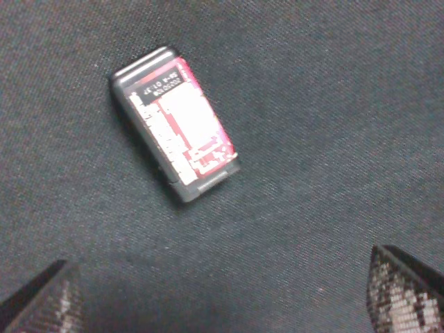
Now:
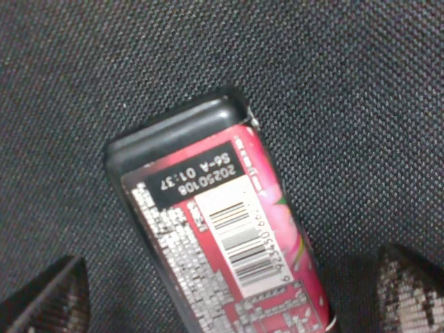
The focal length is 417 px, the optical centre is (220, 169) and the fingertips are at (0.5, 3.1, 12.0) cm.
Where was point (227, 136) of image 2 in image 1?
[174, 63]
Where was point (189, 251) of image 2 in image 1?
[163, 126]
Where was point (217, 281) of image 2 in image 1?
[178, 140]
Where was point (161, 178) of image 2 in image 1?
[144, 88]
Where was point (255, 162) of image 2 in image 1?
[188, 75]
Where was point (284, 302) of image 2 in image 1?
[212, 145]
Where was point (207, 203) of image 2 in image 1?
[168, 99]
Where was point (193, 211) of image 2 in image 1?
[162, 104]
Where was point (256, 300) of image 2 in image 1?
[198, 147]
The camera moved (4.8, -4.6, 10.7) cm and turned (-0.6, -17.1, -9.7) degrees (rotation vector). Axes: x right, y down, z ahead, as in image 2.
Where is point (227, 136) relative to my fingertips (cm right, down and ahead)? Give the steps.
In image 1: (174, 63)
Lens distortion: small
Corrected for the turn = (174, 63) rotated by (0.6, 17.1, 9.7) degrees = (319, 61)
Shift in x = 319 - 227 = 92 px
Pixels from centre = 319 - 220 = 99 px
Depth = (focal length * move right - pixels from centre * move ahead) / shift = (417 * 4.8 - 99 * 10.7) / 92 = (2001.6 - 1059.3) / 92 = 942.3 / 92 = 10.2 cm
Right of the camera = (x - centre x) * depth / focal length = (227 - 220) * 10.2 / 417 = 0.2 cm
Down from the camera = (y - centre y) * depth / focal length = (136 - 169) * 10.2 / 417 = -0.8 cm
Offset = (right, down, depth) - fingertips = (0.2, -0.8, 10.2) - (0.5, 3.1, 12.0) = (-0.3, -3.9, -1.8) cm
Is that point where the fingertips would close? no
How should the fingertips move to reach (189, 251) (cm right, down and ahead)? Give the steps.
In image 1: (163, 126)
Lens distortion: small
Corrected for the turn = (163, 126) rotated by (0.6, 17.1, 9.7) degrees = (296, 123)
Shift in y = 123 - 251 = -128 px
Pixels from centre = 123 - 169 = -46 px
Depth = (focal length * move down - pixels from centre * move ahead) / shift = (417 * (-4.6) - (-46) * 10.7) / (-128) = (-1918.2 - (-492.2)) / (-128) = -1426 / (-128) = 11.1 cm
Right of the camera = (x - centre x) * depth / focal length = (189 - 220) * 11.1 / 417 = -0.8 cm
Down from the camera = (y - centre y) * depth / focal length = (251 - 169) * 11.1 / 417 = 2.2 cm
Offset = (right, down, depth) - fingertips = (-0.8, 2.2, 11.1) - (0.5, 3.1, 12.0) = (-1.3, -0.9, -0.9) cm
Is that point where the fingertips would close? maybe
